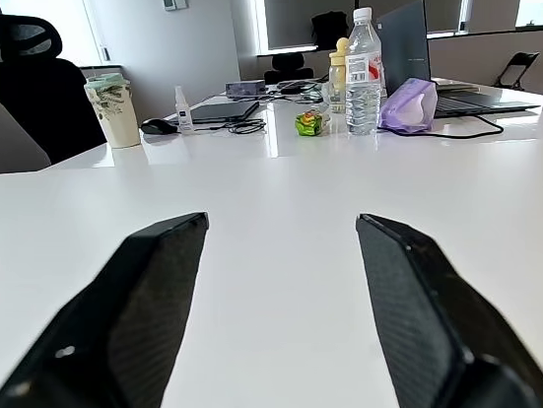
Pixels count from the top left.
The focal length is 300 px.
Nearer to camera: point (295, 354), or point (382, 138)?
Point (295, 354).
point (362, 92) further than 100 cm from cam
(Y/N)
N.
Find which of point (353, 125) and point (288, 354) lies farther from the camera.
Point (353, 125).
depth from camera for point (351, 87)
58.4 cm.
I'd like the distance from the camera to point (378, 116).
60.4 cm.
